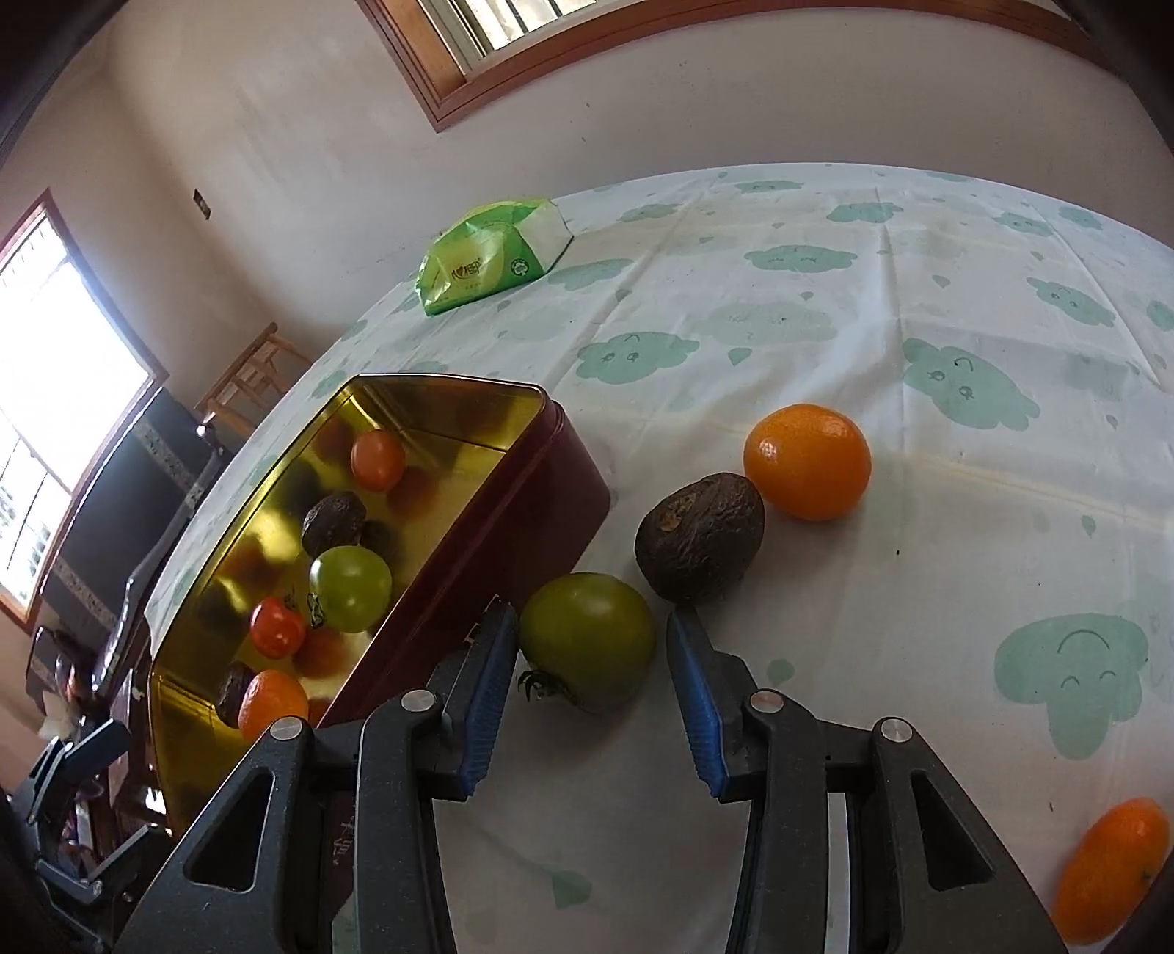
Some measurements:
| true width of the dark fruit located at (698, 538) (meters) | 0.038 |
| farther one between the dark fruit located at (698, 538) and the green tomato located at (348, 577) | green tomato |
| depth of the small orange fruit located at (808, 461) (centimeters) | 11.6 |
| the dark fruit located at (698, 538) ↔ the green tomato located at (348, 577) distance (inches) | 5.1 |
